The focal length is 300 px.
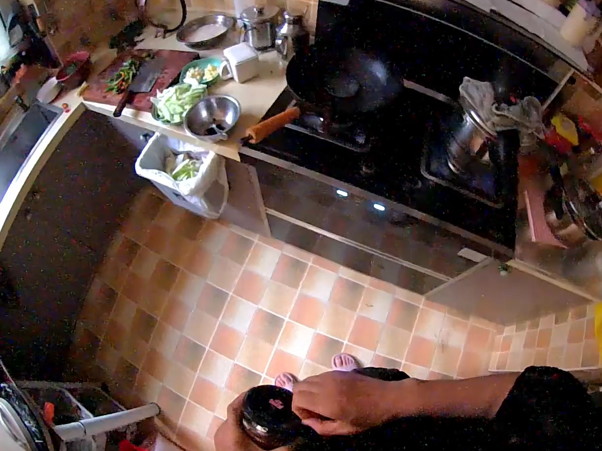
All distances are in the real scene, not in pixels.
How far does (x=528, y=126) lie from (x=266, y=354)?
1.321 meters

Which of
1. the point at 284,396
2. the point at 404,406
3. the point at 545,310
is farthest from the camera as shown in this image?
the point at 545,310

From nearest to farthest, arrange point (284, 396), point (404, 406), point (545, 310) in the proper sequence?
point (404, 406)
point (284, 396)
point (545, 310)

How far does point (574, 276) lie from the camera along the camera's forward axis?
676mm

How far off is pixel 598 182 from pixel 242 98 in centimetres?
120.9

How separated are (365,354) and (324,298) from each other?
1.093ft

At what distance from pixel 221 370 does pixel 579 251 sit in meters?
1.533

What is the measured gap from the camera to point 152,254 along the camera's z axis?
135.6 centimetres

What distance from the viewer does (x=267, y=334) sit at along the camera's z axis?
134.6 cm

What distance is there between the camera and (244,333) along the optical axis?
1.354 metres

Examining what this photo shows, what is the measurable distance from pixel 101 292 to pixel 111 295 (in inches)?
2.26

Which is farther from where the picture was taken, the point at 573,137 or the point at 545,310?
the point at 545,310

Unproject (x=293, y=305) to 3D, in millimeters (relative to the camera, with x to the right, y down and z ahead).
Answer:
(-44, 380, 1412)

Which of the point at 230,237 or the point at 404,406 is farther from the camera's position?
the point at 230,237

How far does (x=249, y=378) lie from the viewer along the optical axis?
128.0 cm

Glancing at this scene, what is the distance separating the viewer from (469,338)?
4.247 feet

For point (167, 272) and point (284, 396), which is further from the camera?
point (167, 272)

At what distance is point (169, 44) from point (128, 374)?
1.486 m

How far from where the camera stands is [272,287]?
1.421 meters

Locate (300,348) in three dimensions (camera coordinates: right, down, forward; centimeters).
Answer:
(-1.5, 56.9, 133.1)

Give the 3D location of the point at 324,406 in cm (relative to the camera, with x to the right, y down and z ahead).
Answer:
(2.0, 21.2, 31.0)

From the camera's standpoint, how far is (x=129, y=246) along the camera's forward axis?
1.321m

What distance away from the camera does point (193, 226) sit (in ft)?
4.558
